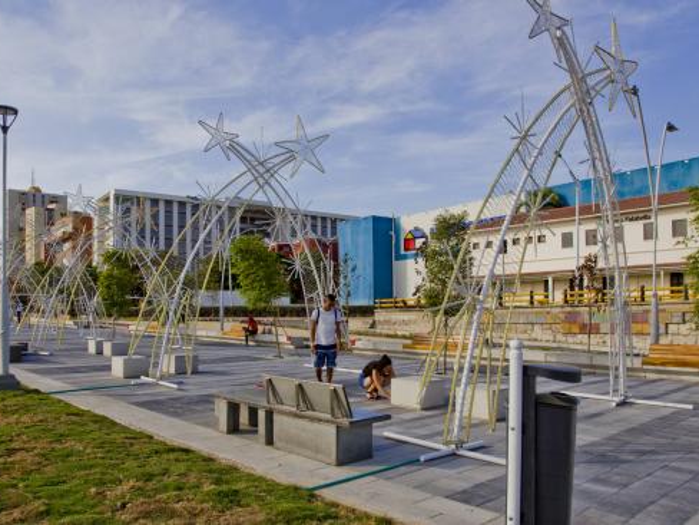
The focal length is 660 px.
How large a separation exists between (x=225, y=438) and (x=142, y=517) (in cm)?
305

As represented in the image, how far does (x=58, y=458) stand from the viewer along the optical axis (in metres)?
6.69

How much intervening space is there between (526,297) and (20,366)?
93.6ft

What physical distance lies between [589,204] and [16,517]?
127 ft

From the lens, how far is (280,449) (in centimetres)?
737

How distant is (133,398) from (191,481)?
5893mm

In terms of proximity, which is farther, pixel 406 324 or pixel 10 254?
pixel 406 324

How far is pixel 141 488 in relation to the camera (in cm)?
567

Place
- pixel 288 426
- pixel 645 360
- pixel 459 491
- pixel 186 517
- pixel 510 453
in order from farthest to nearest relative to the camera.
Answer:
pixel 645 360
pixel 288 426
pixel 459 491
pixel 186 517
pixel 510 453

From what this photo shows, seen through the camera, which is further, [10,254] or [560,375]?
[10,254]

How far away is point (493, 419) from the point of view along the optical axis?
877 cm

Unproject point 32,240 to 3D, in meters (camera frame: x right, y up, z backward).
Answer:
(-12.14, 0.85, -24.50)

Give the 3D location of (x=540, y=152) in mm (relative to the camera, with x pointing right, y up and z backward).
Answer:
(2342, 1346, -8259)

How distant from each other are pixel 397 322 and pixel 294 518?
35.4 meters

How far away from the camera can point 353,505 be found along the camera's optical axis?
5395 millimetres

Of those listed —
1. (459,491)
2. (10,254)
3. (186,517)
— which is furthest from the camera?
(10,254)

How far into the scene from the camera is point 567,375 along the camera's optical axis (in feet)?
10.9

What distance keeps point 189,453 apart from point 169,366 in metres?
8.21

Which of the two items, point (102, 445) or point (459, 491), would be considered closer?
point (459, 491)

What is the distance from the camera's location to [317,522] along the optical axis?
16.2 feet

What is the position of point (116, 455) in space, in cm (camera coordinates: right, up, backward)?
(-248, -205, -687)

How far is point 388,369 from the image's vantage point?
462 inches

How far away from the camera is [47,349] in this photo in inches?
885
